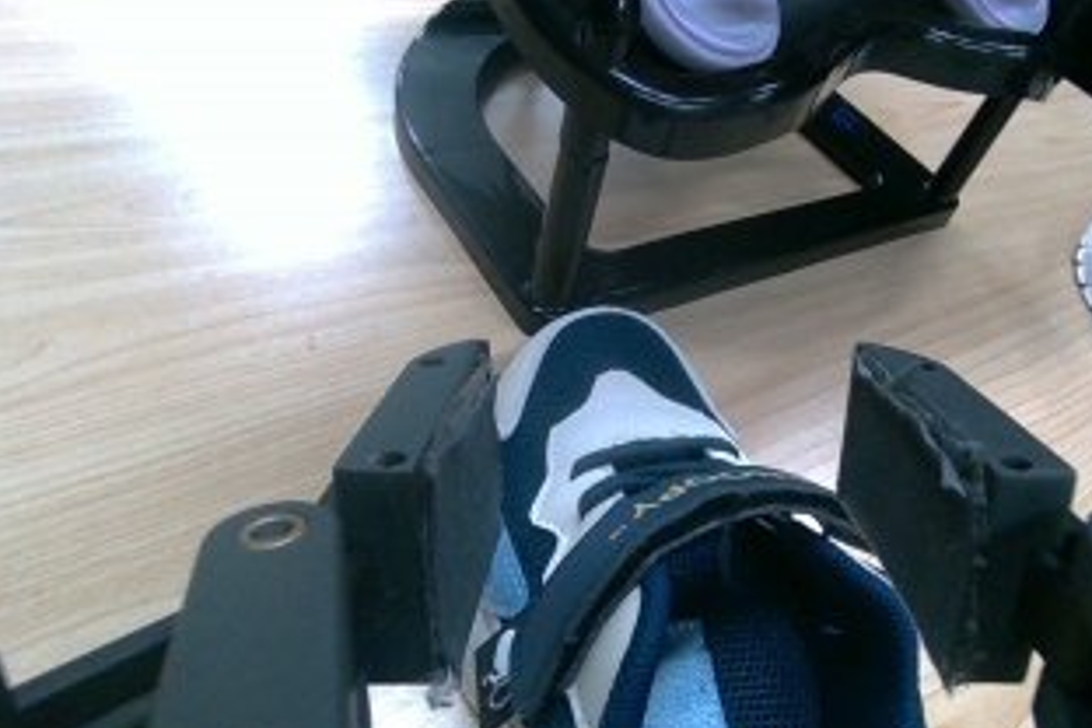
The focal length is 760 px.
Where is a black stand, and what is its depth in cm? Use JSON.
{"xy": [680, 117], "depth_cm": 21.9}
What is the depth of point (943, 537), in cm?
8.5
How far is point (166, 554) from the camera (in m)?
0.206
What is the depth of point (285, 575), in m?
0.067
